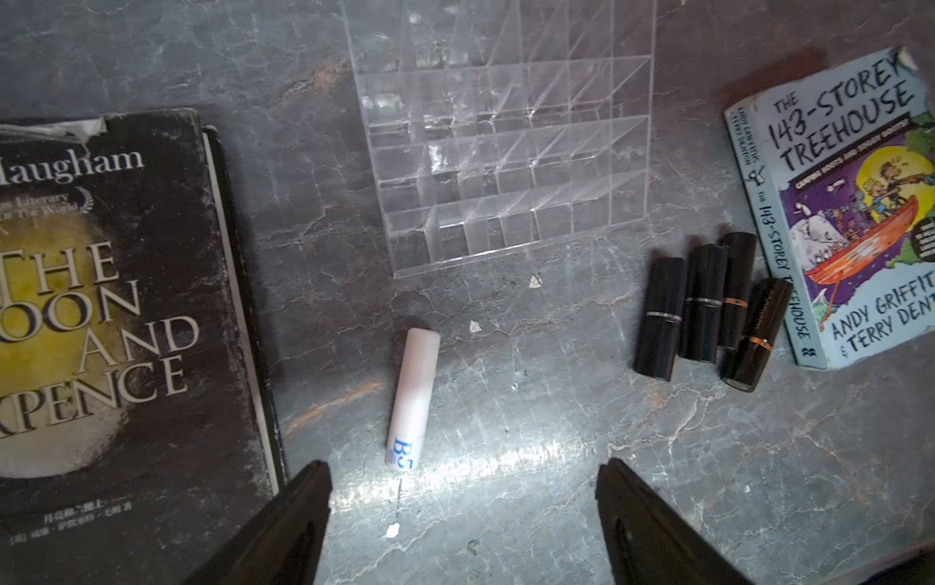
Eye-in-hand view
What's the forward offset of the dark Maugham book at (x=101, y=303) from the fingertips along the tool axis? No need to be exact. Use a full sentence.
The axial distance from the jaws to the dark Maugham book at (x=101, y=303) is 63 mm.
am i left of the light blue Treehouse book at (x=850, y=203)
yes
how to center the jaws on the dark Maugham book at (x=101, y=303)? left or right, up or down, how much
No need to be exact. Use a full sentence.
The horizontal and vertical correction to target the dark Maugham book at (x=101, y=303) is 158 mm left and 19 mm up.
How much lateral travel brings the tool tip in line with the white lipstick? No need to be exact. Use a full sentence.
In the left-right direction, the white lipstick is displaced from the claw by 27 mm left.
Approach-axis distance from fingertips to the light blue Treehouse book at (x=850, y=203), please. No need to be exact. Use a full sentence.
The approach depth from the fingertips to the light blue Treehouse book at (x=850, y=203) is about 181 mm.
Estimate how much forward motion is left before the fingertips draw even with the white lipstick. No need to be exact. Use a full sentence.
Moving straight along its axis, the tool tip reaches the level of the white lipstick after 69 mm.
